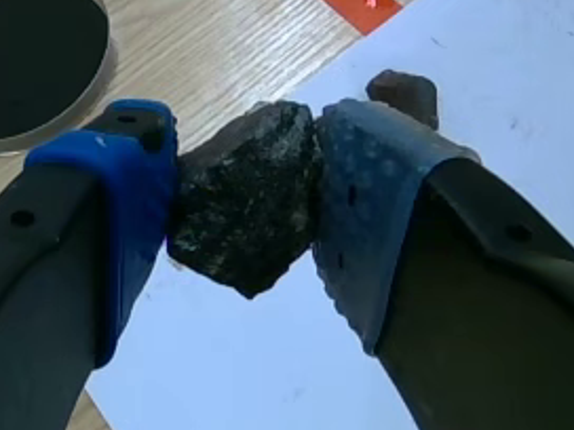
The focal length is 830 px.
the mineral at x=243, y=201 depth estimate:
0.128 meters
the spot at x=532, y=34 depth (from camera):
0.316 meters
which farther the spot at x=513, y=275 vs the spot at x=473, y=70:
The spot at x=473, y=70
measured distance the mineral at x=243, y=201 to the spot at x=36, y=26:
0.237 meters
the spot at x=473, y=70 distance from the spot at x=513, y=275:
0.230 meters
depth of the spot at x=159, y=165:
0.124 meters
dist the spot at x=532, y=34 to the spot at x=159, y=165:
0.228 meters
